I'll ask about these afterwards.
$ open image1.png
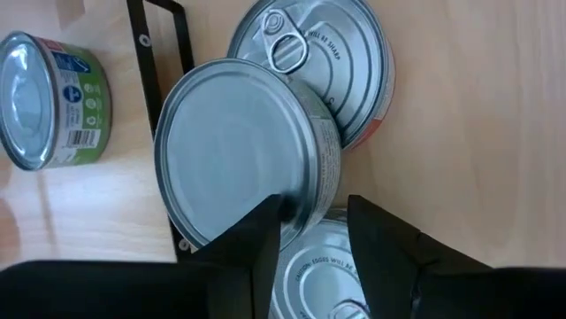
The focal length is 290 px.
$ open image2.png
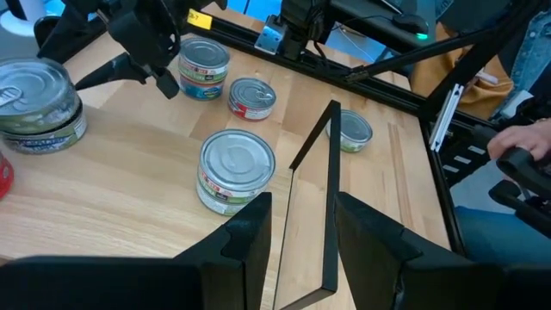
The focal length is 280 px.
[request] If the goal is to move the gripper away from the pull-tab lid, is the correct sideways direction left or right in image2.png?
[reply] Right.
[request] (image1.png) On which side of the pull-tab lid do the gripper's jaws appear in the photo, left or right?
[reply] Right.
